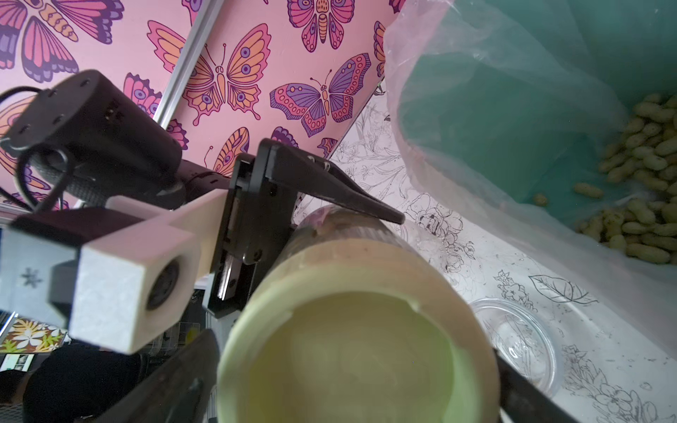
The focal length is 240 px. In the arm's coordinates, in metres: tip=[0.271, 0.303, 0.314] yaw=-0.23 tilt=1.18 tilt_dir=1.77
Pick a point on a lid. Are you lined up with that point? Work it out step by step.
Lid: at (516, 331)
Where the gripper would land if lowered vertically: (516, 355)
Error right in the image ≈ 0.008 m
Error up in the image ≈ 0.023 m
Image right, in the arm's axes = (cos(yaw), sin(yaw)) = (cos(-0.23), sin(-0.23)) = (0.974, -0.228)
Image up, in the arm's axes = (-sin(yaw), cos(yaw)) = (0.228, 0.974)
Move = error right × image right + error up × image up = 0.008 × (0.974, -0.228) + 0.023 × (0.228, 0.974) = (0.013, 0.021) m
Target = tip + move = (0.271, 0.303) + (0.013, 0.021) = (0.284, 0.324) m
Distance to move = √(0.013² + 0.021²) = 0.025 m
Lined up (within 0.02 m)? 0.025 ≥ 0.02, so no
